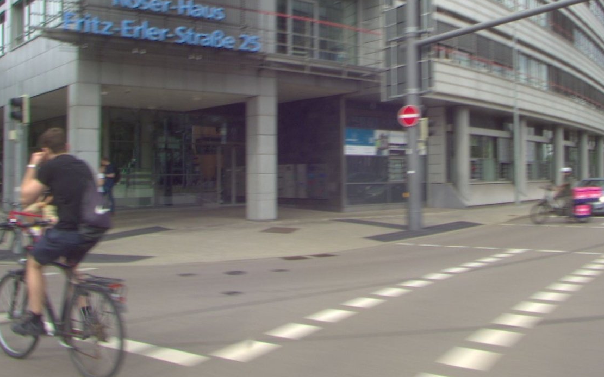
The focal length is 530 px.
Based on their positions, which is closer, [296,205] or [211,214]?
[211,214]

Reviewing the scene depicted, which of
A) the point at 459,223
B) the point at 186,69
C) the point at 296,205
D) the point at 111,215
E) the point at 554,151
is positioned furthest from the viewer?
the point at 554,151

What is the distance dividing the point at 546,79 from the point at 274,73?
18480 mm

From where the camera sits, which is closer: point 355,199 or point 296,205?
point 355,199

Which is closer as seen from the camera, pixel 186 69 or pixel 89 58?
pixel 89 58

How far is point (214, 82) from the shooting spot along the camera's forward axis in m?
16.3

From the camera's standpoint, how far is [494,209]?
73.4 ft

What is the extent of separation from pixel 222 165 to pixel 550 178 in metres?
19.6

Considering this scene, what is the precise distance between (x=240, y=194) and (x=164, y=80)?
33.0 ft

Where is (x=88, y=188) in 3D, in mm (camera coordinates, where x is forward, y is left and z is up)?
(3994, 1556, 2)

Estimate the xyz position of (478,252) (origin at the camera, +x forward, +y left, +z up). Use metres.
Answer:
(11.46, -3.81, -1.33)

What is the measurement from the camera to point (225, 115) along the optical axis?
73.0 ft

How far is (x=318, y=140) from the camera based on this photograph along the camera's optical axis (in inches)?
835

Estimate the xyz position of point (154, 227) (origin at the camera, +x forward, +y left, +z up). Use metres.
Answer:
(15.71, 4.23, -1.06)

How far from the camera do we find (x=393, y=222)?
1741 centimetres

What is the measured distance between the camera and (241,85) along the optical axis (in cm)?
1671

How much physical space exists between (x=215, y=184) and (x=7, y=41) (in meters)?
10.5

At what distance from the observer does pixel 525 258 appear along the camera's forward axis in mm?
10348

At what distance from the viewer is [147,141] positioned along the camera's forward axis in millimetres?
20340

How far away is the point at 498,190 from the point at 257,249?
54.5ft

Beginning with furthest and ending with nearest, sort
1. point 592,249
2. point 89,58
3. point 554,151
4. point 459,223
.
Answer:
point 554,151, point 459,223, point 89,58, point 592,249

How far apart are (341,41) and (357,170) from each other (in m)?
4.92

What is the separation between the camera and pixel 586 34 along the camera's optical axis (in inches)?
1333
